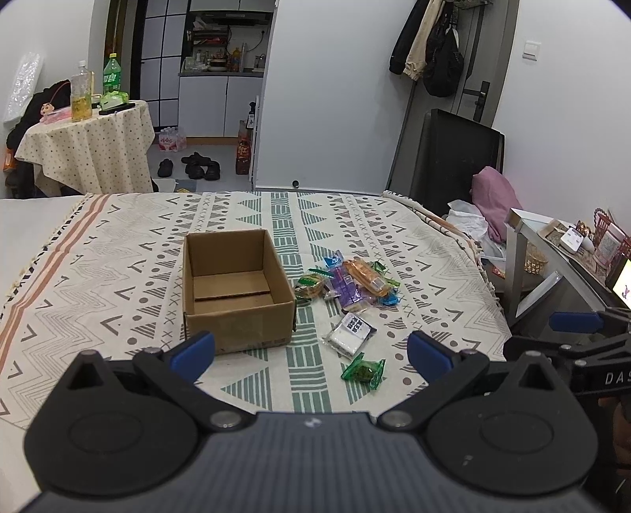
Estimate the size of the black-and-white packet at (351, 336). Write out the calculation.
Actual size ≈ 5.7 cm
Endpoints: (338, 324), (363, 347)
Size in pixels = √((363 - 338)² + (347 - 324)²) = 34 px
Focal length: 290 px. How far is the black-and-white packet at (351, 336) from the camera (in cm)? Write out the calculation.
Distance from the camera = focal length × actual size / size in pixels = 290 × 5.7 / 34 = 48.6 cm
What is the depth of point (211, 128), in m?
2.60
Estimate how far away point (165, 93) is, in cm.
262.2
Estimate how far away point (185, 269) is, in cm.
42.2
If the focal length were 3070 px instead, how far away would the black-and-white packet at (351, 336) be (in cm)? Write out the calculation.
Distance from the camera = focal length × actual size / size in pixels = 3070 × 5.7 / 34 = 514.7 cm
